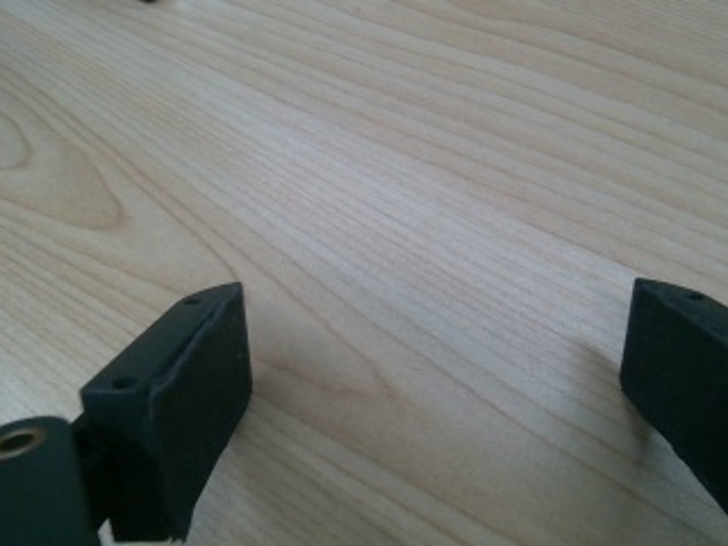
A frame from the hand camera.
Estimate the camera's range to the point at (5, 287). ~121 mm
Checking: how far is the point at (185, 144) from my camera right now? ~140 mm
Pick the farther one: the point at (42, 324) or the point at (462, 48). the point at (462, 48)
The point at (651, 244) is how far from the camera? ~117 mm
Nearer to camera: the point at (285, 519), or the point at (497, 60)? the point at (285, 519)
